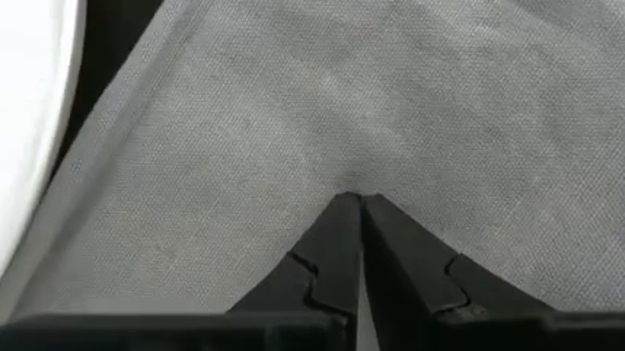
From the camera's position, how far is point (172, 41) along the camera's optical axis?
11.2 cm

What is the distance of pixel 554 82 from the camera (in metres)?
0.106

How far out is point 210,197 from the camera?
0.373 feet

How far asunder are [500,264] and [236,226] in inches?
2.43

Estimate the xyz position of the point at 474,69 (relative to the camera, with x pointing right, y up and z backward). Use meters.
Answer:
(0.037, 0.025, -0.107)

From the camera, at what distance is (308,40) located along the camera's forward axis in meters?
0.111

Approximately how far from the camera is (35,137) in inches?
4.41

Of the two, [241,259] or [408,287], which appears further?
[241,259]

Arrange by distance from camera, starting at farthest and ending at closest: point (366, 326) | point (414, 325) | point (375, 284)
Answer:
point (366, 326)
point (375, 284)
point (414, 325)

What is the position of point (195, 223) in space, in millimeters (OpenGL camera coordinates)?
(-28, -11, -114)

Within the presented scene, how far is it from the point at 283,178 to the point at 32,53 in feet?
0.217

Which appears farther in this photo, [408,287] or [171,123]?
[171,123]

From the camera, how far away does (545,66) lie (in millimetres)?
106

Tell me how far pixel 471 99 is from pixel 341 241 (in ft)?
0.164

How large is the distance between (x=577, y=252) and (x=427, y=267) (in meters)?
0.056

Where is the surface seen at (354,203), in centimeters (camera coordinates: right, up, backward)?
(0.9, -0.6, -10.1)

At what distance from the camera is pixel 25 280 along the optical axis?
4.59 inches

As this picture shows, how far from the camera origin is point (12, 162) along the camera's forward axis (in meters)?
0.113

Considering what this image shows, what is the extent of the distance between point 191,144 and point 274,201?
24 mm

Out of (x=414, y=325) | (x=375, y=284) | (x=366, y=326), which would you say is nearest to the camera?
(x=414, y=325)

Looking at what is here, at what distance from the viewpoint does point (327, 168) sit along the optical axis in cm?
11.1

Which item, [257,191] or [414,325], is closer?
[414,325]
